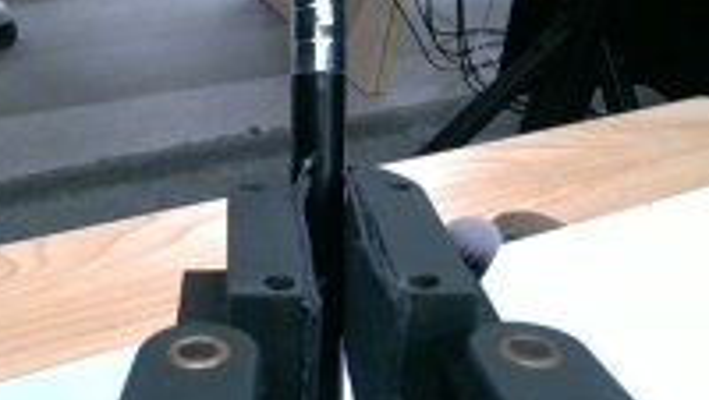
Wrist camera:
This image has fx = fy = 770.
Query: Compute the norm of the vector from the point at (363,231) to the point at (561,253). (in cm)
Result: 29.7 cm
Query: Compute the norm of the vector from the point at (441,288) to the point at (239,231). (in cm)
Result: 2.5 cm
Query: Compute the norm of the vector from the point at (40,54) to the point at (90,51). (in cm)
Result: 11.2 cm
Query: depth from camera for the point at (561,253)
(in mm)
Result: 376 mm
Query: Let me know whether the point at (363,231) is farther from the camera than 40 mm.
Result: Yes
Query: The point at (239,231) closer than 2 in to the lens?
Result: No
